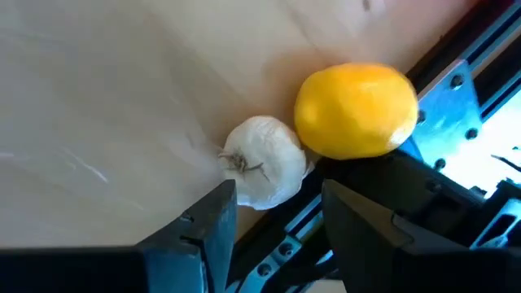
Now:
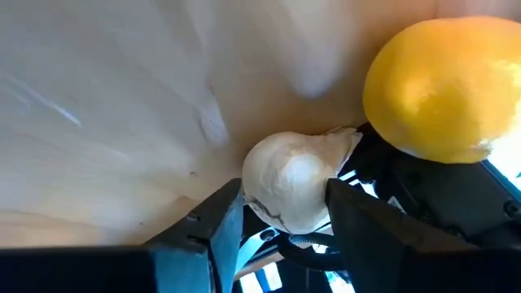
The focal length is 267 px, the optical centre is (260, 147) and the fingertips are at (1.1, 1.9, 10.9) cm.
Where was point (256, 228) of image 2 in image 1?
[253, 262]
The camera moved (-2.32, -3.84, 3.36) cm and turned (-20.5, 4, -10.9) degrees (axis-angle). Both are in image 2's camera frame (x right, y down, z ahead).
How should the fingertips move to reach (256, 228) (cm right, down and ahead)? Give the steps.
In image 1: (253, 262)
Lens distortion: small
Without the rotation = (253, 262) rotated by (20.5, -4, 10.9) degrees = (224, 156)
Disparity in y = 156 - 228 = -72 px
Pixels from centre = 156 - 147 = 9 px
Depth = (focal length · move down - pixels from centre · move ahead) / disparity = (267 · (-3.84) - 9 · 3.36) / (-72) = (-1025.28 - 30.24) / (-72) = -1055.52 / (-72) = 14.7 cm
Right of the camera = (x - centre x) · depth / focal length = (256 - 260) · 14.7 / 267 = -0.2 cm
Down from the camera = (y - centre y) · depth / focal length = (228 - 147) · 14.7 / 267 = 4.5 cm
Offset = (right, down, depth) - fingertips = (-0.2, 4.5, 14.7) - (1.1, 1.9, 10.9) = (-1.3, 2.6, 3.8) cm
Between the fingers? no
